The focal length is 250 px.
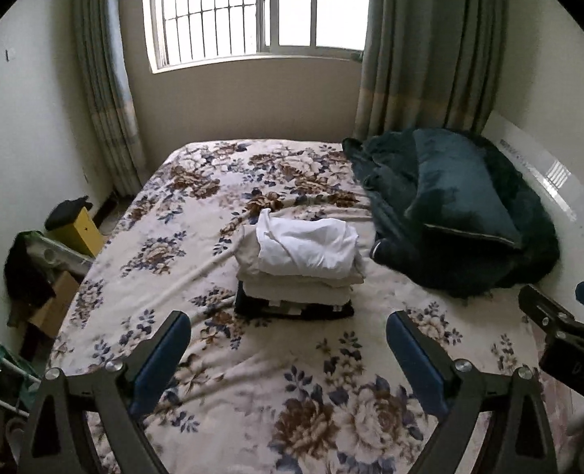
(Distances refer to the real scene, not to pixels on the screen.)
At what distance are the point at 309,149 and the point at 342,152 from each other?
7.40 inches

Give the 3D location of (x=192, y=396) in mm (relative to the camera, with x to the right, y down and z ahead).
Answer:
(-247, 399, 495)

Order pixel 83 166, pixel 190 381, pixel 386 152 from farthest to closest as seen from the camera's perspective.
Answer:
pixel 83 166 > pixel 386 152 > pixel 190 381

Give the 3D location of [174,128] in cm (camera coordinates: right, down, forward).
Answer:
(-93.8, -87.6, 171.3)

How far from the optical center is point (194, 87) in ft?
4.84

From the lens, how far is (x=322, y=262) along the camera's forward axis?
0.52 metres

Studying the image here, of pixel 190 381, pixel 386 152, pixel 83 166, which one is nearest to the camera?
pixel 190 381

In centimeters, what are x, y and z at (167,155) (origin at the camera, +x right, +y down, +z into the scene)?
(-107.6, -71.6, 189.6)

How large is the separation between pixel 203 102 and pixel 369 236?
5.000ft

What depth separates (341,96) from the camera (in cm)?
142.9

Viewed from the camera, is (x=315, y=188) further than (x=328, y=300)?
Yes

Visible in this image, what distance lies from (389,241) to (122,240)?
1.07 meters

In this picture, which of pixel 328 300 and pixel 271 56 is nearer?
pixel 328 300

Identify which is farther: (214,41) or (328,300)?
(214,41)

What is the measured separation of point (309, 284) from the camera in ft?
1.87

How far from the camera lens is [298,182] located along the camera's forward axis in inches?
44.04

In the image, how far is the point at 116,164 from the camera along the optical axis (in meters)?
1.74

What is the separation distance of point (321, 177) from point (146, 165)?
62.40 inches

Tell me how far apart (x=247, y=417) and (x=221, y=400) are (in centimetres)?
7.9

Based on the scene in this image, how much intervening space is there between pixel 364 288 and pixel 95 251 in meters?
1.68

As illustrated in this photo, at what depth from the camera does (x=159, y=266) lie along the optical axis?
0.81 meters

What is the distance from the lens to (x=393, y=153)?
1.04m

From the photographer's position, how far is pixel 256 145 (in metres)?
1.41
